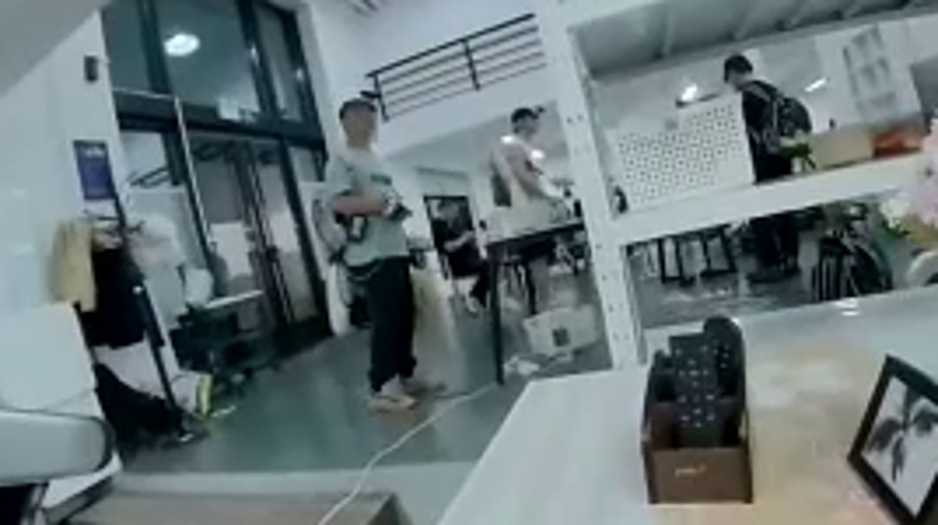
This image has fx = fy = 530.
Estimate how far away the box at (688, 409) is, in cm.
52.5
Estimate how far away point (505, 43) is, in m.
6.01
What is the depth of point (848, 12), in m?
1.12
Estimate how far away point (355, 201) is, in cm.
267.7
